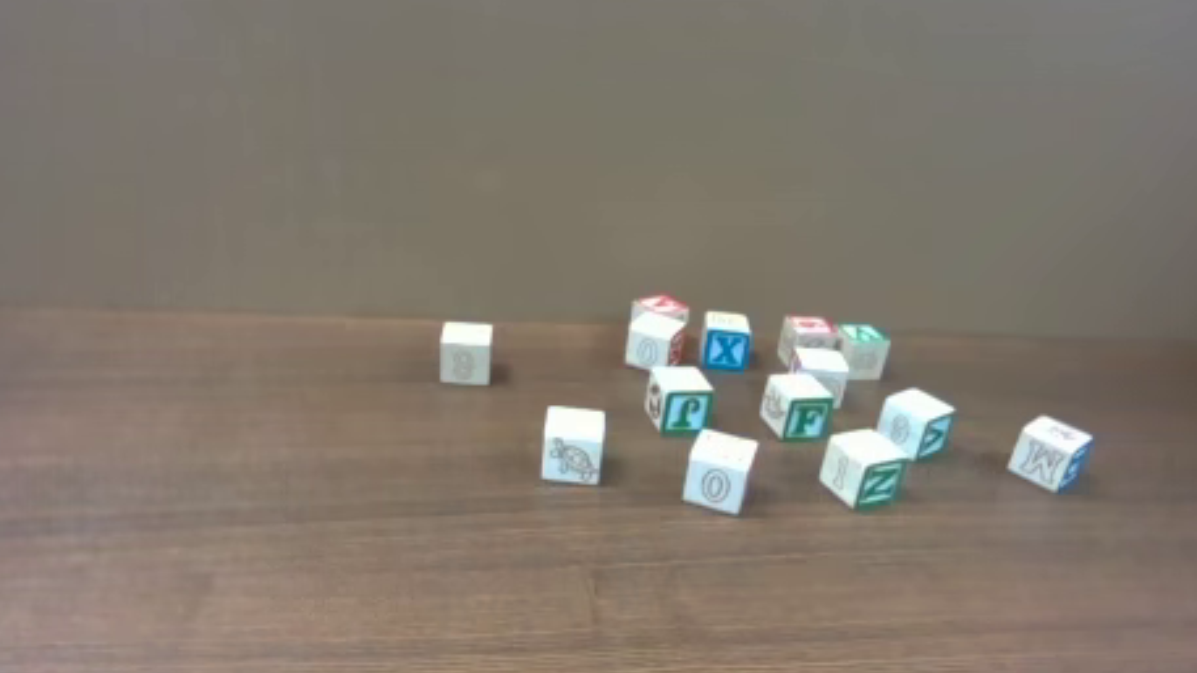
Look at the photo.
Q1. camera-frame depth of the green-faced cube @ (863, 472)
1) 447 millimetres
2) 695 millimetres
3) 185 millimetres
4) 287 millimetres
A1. 1) 447 millimetres

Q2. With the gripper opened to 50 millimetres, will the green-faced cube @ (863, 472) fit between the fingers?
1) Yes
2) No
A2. 1) Yes

